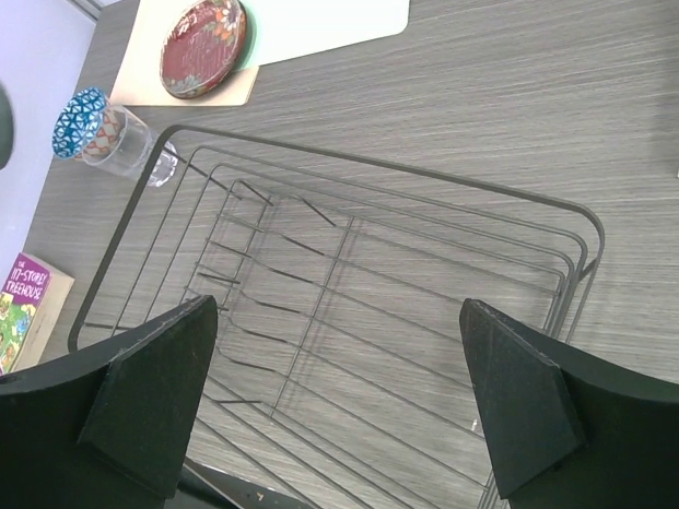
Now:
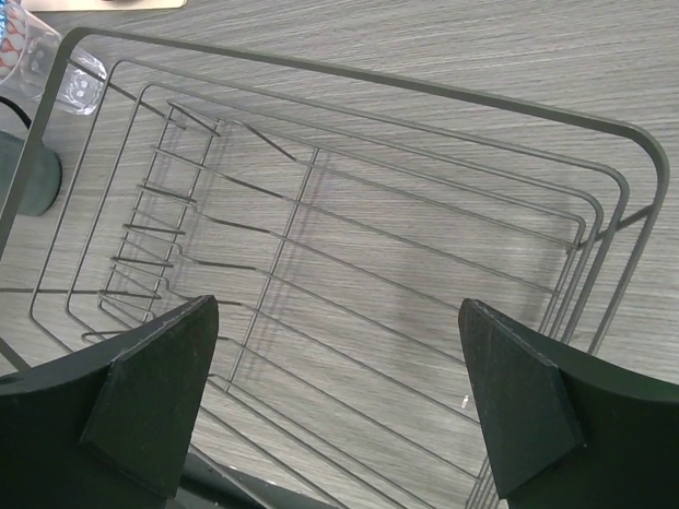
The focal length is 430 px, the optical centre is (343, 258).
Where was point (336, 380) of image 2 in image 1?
[365, 408]
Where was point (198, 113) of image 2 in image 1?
[256, 186]
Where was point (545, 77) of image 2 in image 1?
[531, 165]
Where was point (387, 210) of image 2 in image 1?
[409, 266]
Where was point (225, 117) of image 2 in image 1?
[276, 190]
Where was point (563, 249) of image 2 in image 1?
[551, 298]
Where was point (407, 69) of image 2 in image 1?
[424, 157]
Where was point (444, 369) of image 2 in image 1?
[457, 398]
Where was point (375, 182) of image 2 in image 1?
[399, 244]
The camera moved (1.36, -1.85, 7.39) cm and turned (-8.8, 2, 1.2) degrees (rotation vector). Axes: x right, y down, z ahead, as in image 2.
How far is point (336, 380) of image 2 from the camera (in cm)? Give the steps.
Same point in image 1: (365, 408)
Lens distortion: small
Corrected for the turn = (365, 408) rotated by (8.8, -2, -1.2) degrees = (352, 337)
Disparity in y = 337 - 380 = -43 px
Pixels from centre = 337 - 258 = 79 px
Depth = (focal length · move down - pixels from centre · move ahead) / disparity = (430 · (-1.85) - 79 · 7.39) / (-43) = (-795.5 - 583.81) / (-43) = -1379.31 / (-43) = 32.1 cm
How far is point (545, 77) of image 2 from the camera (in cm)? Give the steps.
Same point in image 1: (531, 165)
Lens distortion: small
Corrected for the turn = (531, 165) rotated by (8.8, -2, -1.2) degrees = (519, 91)
Disparity in x = 519 - 545 = -26 px
Pixels from centre = 519 - 343 = 176 px
Depth = (focal length · move right - pixels from centre · move ahead) / disparity = (430 · 1.36 - 176 · 7.39) / (-26) = (584.8 - 1300.64) / (-26) = -715.84 / (-26) = 27.5 cm
